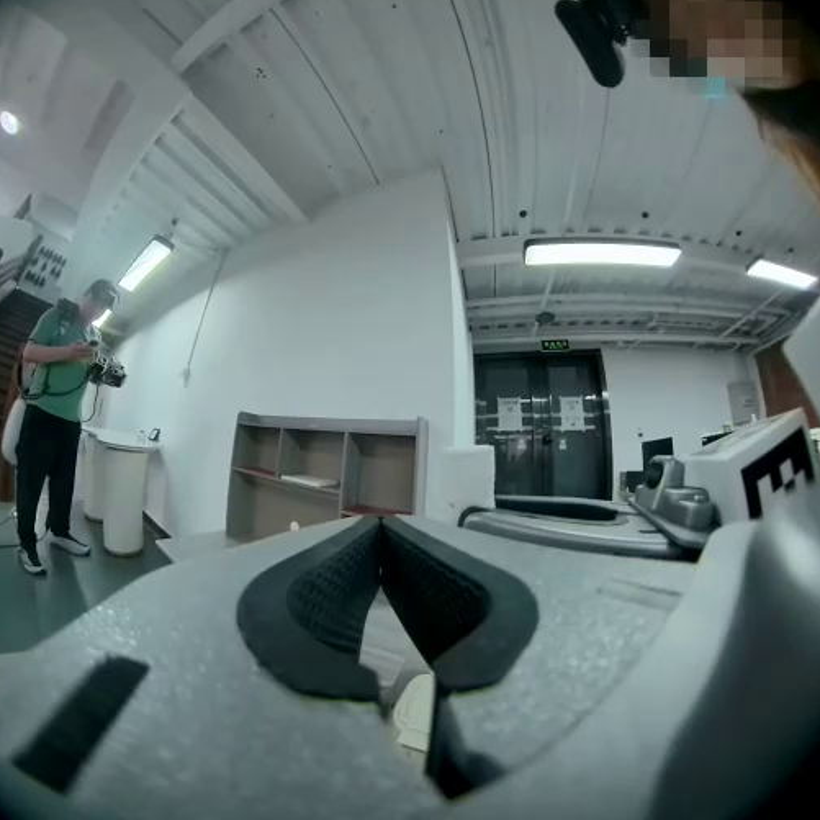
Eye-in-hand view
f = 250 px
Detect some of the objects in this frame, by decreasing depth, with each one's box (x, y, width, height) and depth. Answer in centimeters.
1. black double door: [475, 352, 137, 147]; 302.6 cm
2. gray wooden shelf: [226, 412, 201, 128]; 90.2 cm

